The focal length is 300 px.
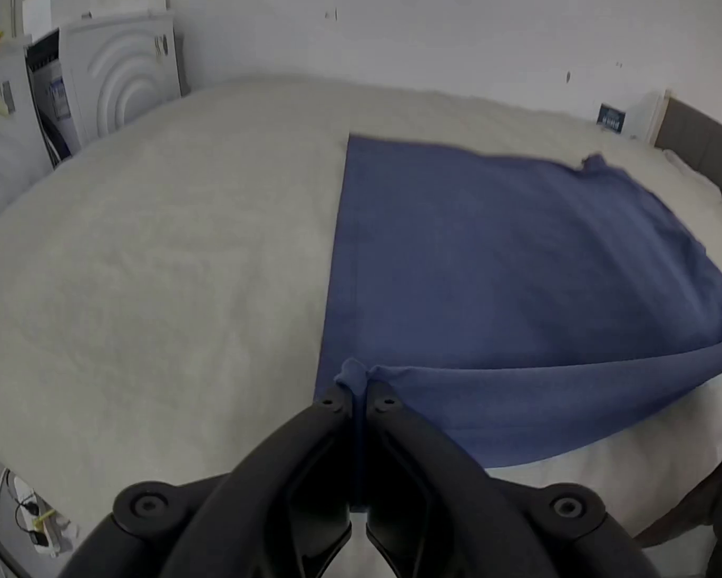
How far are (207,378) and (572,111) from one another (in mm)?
1499

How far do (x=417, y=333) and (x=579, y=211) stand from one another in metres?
0.299

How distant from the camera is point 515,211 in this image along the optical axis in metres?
0.298

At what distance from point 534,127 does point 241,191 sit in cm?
74.3

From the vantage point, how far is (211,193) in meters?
0.299

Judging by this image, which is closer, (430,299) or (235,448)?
(235,448)

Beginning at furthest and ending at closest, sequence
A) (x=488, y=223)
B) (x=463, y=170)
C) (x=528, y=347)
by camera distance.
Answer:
(x=463, y=170) > (x=488, y=223) > (x=528, y=347)

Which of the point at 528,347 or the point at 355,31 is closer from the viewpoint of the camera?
the point at 528,347

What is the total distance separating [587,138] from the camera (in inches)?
25.59

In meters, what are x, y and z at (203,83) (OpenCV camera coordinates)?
(-0.655, -0.824, 0.918)

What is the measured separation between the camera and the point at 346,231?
0.866 ft

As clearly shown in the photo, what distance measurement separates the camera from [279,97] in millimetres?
620

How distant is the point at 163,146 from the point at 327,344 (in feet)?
1.495

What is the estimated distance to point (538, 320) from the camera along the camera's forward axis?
20.5 centimetres

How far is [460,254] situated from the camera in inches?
9.70

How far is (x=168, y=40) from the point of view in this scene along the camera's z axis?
0.651 meters

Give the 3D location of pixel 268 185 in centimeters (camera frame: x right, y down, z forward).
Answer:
(-10.5, -11.4, 31.2)

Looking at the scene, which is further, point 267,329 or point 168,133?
point 168,133

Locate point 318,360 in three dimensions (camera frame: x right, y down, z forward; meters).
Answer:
(-0.026, 0.045, 0.181)

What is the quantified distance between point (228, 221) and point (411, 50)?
1.023 m

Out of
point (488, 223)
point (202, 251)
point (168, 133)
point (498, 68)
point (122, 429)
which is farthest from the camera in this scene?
point (498, 68)

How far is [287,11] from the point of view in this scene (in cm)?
73.1

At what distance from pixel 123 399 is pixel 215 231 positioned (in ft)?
0.551
